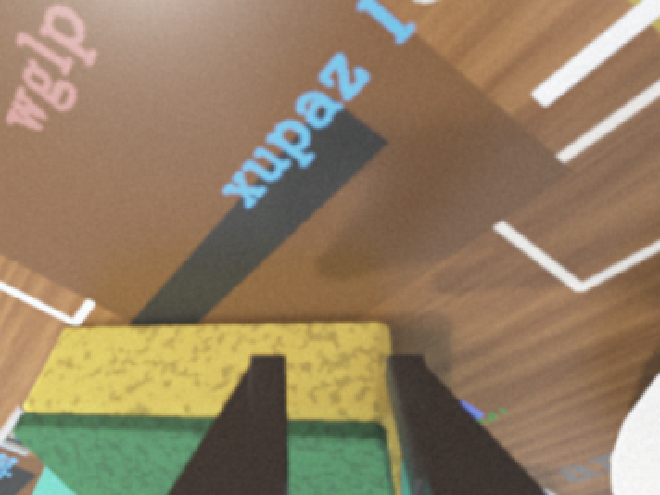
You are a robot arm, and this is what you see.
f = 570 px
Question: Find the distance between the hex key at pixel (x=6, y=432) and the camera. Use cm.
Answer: 21.1 cm.

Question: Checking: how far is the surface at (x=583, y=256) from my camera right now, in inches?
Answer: 5.1 in.

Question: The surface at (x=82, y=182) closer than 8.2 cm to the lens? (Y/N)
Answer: N.

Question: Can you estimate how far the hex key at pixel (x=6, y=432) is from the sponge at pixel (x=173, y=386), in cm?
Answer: 12.0 cm.

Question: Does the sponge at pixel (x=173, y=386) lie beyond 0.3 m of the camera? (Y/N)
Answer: N.

